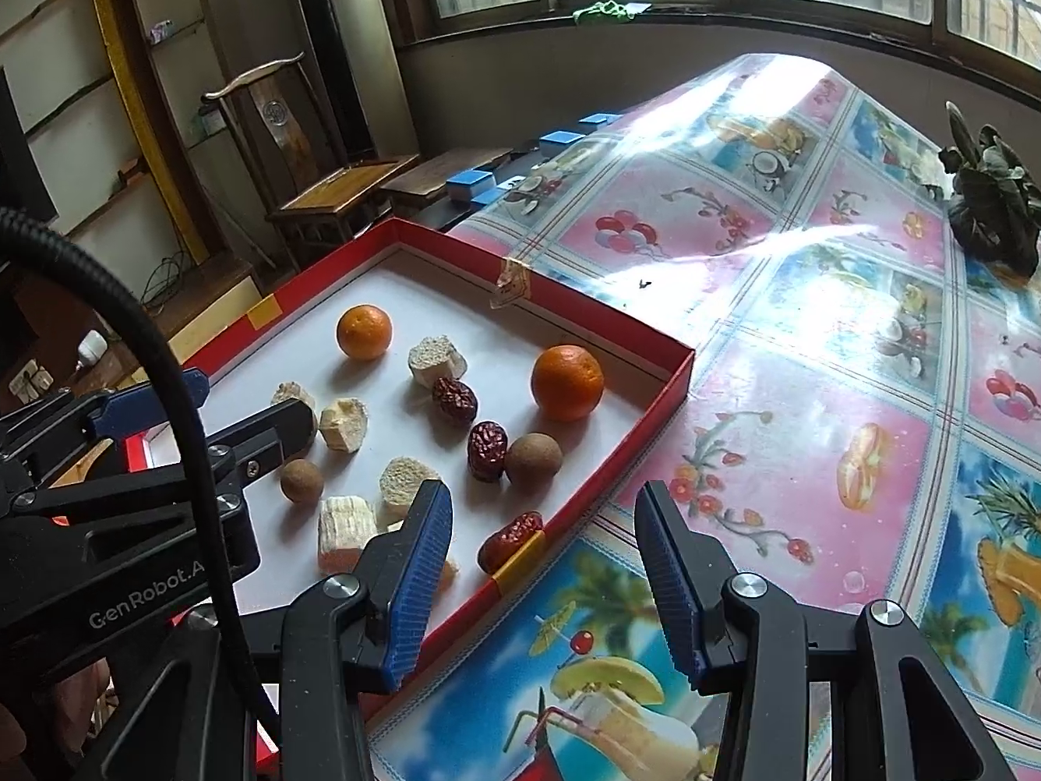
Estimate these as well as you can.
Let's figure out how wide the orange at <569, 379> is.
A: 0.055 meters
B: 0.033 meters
B: 0.033 meters
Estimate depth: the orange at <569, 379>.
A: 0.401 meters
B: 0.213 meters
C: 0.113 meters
B: 0.213 meters
